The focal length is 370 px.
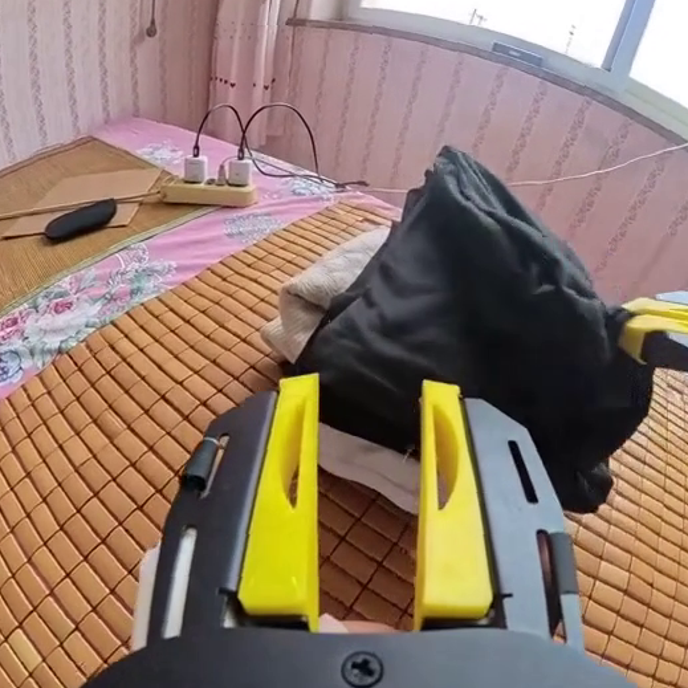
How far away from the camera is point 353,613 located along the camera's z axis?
25.0 centimetres

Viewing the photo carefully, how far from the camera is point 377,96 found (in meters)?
1.18

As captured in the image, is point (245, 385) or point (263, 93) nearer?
point (245, 385)

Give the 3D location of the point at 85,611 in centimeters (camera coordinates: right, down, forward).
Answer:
(-22.4, 21.4, 21.8)

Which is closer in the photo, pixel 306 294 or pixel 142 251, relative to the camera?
pixel 306 294

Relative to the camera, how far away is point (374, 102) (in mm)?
1196

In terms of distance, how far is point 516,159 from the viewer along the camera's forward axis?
1.01 meters

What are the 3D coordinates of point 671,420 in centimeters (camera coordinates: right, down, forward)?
(50.3, 10.8, 42.8)

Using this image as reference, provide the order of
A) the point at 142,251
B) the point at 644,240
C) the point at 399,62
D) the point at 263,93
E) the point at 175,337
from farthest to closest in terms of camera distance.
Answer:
the point at 263,93, the point at 399,62, the point at 644,240, the point at 142,251, the point at 175,337

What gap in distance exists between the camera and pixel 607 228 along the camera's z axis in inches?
36.40

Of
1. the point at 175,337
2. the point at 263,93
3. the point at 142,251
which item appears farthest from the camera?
the point at 263,93

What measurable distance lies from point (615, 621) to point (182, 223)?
0.85m

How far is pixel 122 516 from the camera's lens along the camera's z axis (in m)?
0.28

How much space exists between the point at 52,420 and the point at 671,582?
28.14 inches

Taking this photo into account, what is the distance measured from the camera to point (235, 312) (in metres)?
0.48

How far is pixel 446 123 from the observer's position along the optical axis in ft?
3.56

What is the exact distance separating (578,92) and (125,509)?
4.322 ft

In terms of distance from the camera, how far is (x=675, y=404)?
45.3 centimetres

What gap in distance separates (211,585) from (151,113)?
176.9 cm

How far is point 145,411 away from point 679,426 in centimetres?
73.3

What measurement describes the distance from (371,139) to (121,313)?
1158 millimetres

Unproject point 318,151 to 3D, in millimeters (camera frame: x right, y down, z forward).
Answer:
(-113, -794, 1446)

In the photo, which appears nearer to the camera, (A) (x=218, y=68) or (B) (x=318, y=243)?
(B) (x=318, y=243)
